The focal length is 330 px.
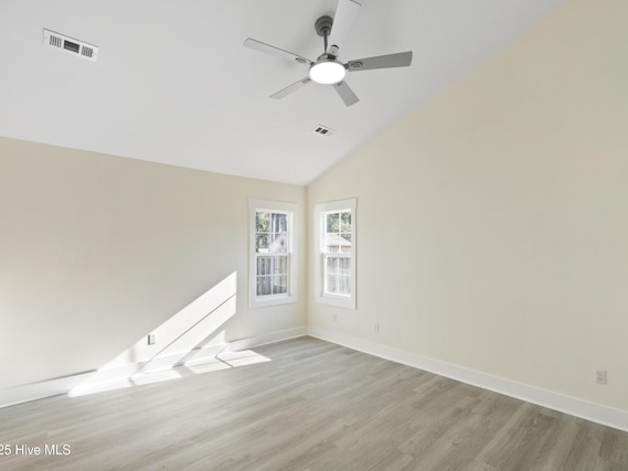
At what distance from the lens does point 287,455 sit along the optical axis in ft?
7.71

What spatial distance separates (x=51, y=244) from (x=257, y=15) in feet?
9.81

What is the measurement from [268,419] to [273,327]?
7.75 ft

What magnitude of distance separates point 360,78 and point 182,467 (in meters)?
3.70

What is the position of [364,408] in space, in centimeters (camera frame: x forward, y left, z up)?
(302, -48, -162)

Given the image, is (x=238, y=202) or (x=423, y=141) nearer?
(x=423, y=141)

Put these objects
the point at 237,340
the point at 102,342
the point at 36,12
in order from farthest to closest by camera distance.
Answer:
the point at 237,340, the point at 102,342, the point at 36,12

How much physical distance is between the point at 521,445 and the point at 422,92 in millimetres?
3601

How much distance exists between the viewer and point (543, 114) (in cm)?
311

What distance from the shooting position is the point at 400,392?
336 cm

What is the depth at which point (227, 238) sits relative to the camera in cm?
471

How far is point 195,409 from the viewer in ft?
9.92

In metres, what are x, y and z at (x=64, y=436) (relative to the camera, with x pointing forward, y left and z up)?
(2.64, 1.97, -1.59)

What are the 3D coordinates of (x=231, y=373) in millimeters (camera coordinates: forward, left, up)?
(3898, 977, -1637)

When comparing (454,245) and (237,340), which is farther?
(237,340)

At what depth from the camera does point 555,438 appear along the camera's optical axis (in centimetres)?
251

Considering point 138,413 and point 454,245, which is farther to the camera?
point 454,245

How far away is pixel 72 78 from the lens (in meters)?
2.77

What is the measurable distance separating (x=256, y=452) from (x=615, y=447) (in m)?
2.68

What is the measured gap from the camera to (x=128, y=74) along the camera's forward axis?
9.30ft

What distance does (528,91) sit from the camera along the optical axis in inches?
126

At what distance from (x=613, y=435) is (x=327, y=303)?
3543 millimetres

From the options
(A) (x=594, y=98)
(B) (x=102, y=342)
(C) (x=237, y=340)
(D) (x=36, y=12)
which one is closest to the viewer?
(D) (x=36, y=12)
